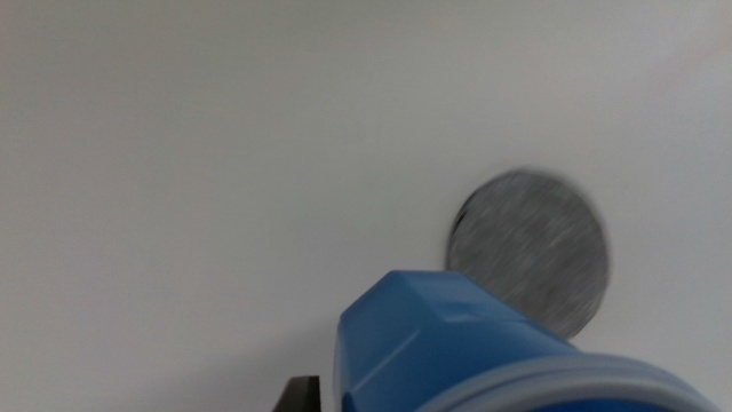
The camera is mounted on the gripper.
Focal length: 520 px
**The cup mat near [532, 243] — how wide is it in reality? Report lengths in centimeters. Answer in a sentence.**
The width across the cup mat near [532, 243] works out to 9.0cm.

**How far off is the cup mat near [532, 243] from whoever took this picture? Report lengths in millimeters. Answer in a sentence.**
Measured from the camera, the cup mat near [532, 243] is 268mm away.

